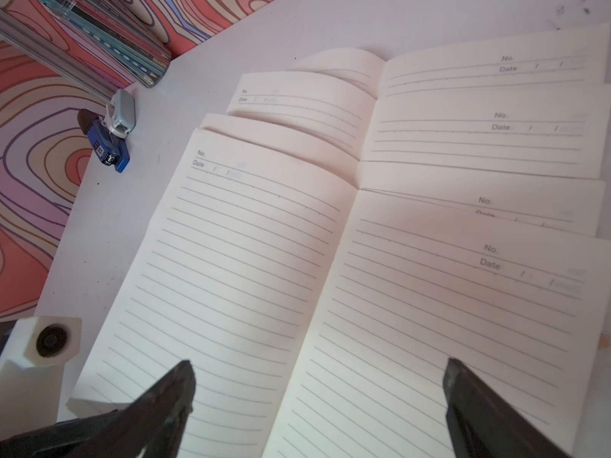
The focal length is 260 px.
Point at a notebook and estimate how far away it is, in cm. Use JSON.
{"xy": [323, 268], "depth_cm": 20.5}
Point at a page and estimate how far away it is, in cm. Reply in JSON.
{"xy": [489, 291], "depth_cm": 15.1}
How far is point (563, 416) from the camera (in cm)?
12.6
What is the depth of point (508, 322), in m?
0.14
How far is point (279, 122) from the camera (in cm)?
24.3
